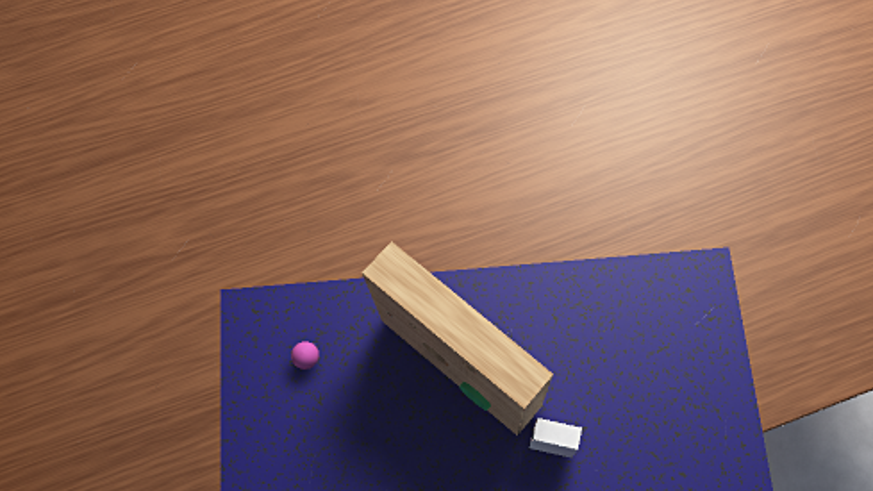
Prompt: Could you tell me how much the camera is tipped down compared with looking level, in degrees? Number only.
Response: 70

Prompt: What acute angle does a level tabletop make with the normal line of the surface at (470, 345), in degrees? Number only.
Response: 90

